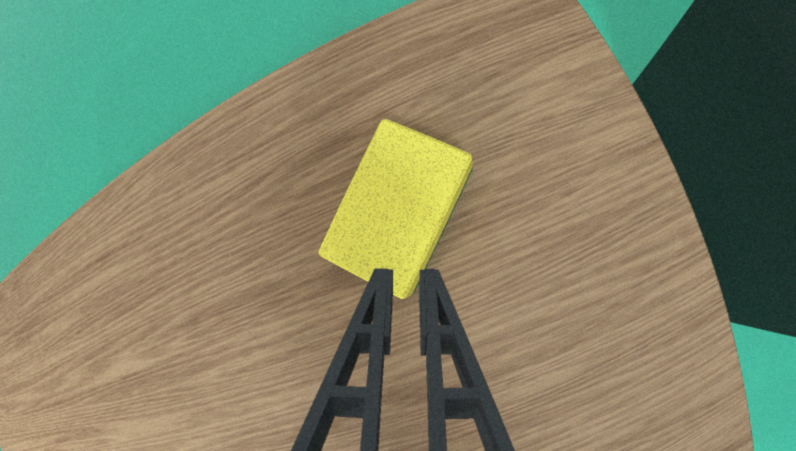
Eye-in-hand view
vertical TCP jog to the spot at pixel <472, 27> in wrist frame - 0.070 meters up
the sponge near <397, 206> left-right offset from the gripper axis - 0.006 meters left
sideways move to the spot at pixel <620, 348> - 0.145 meters right
wrist frame vert delta from the gripper's centerline to the spot at pixel <620, 348> - 0.105 meters down
side offset from the gripper to the spot at pixel <472, 27> - 0.048 meters right
the spot at pixel <472, 27> distance along gripper axis - 0.206 meters
